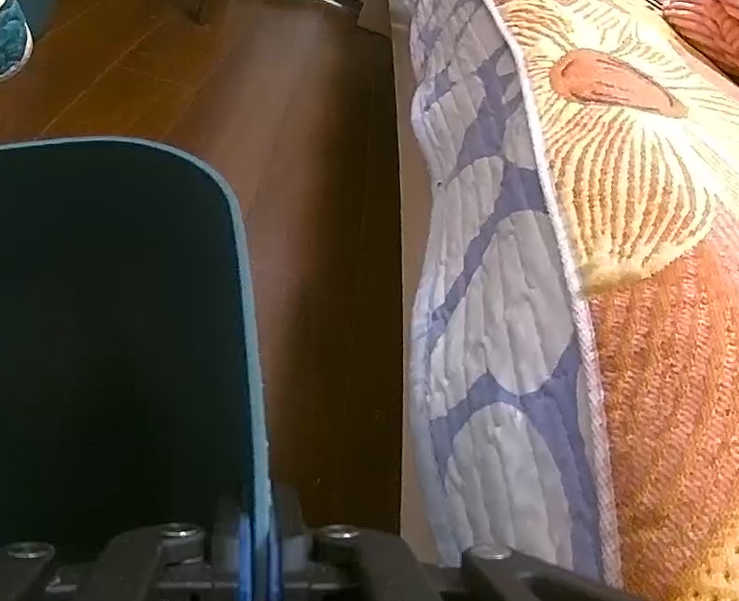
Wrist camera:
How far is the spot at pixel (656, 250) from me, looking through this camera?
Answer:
I'd say 214 millimeters.
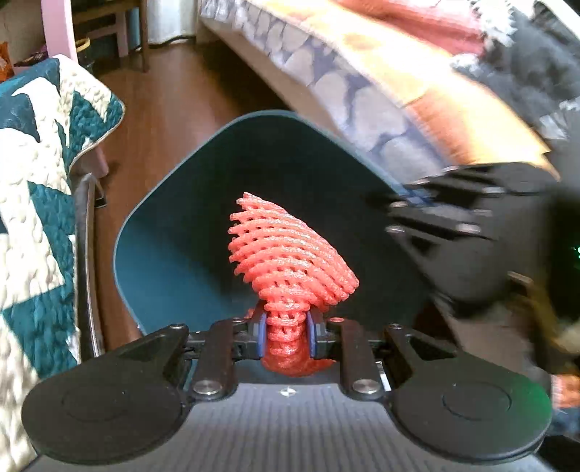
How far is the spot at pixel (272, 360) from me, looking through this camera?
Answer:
I'd say 119 millimeters.
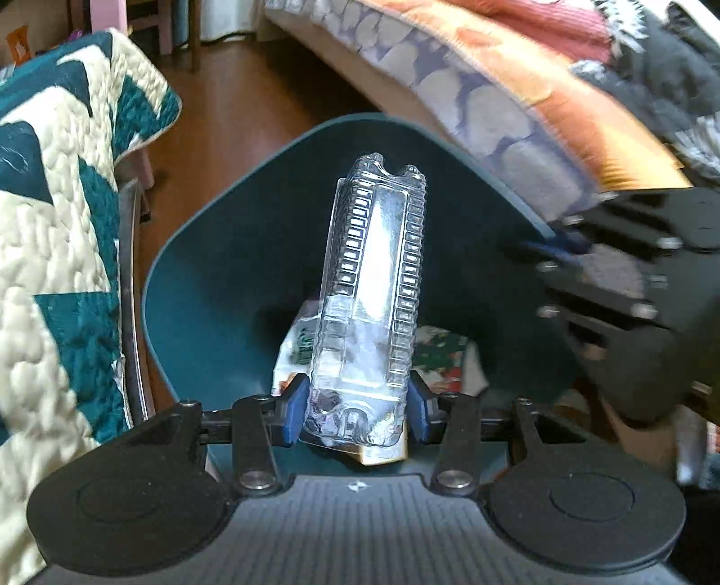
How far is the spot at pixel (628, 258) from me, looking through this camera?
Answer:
I'd say 130 millimeters.
